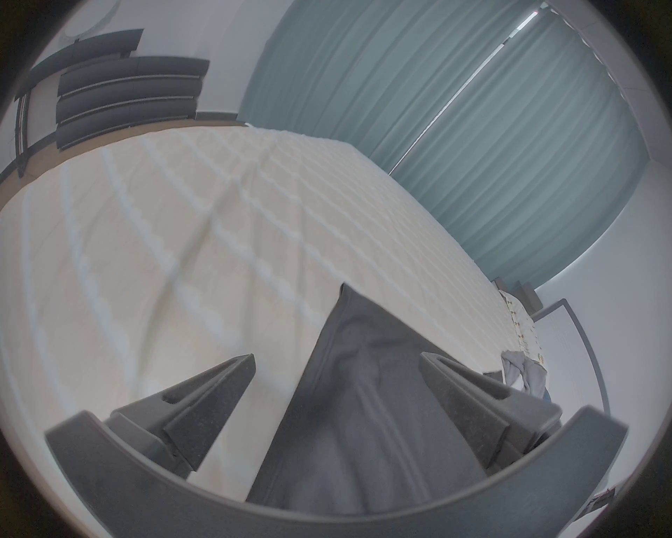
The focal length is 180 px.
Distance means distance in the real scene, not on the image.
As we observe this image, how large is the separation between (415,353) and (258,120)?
2.20m

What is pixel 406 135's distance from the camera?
1049 millimetres

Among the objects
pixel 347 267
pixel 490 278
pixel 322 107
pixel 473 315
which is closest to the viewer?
pixel 347 267

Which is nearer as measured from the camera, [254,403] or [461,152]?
[254,403]

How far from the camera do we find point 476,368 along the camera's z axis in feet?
1.02

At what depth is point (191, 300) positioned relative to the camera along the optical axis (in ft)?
0.43

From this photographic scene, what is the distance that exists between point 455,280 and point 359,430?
0.56 m

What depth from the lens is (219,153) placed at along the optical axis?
10.49 inches

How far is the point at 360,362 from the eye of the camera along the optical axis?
18.0 cm

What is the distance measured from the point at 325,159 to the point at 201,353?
61.2 cm

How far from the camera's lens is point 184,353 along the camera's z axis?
106 millimetres

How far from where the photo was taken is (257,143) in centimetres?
36.5

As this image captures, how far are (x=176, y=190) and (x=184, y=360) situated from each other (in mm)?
207

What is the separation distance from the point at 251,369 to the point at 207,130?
0.48m

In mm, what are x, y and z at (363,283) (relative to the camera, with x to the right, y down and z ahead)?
(43, 21, 268)

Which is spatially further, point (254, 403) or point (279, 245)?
point (279, 245)

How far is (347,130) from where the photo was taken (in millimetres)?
1183

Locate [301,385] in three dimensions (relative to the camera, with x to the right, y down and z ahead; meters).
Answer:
(-0.029, 0.101, 0.140)

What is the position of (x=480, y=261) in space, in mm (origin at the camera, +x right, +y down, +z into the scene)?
(1247, -66, 1297)

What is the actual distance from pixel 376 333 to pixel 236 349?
0.16m

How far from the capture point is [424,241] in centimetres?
56.6

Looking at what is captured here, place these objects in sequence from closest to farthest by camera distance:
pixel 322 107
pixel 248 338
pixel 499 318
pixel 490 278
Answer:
pixel 248 338 < pixel 499 318 < pixel 322 107 < pixel 490 278

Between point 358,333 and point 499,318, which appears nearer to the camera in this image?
point 358,333
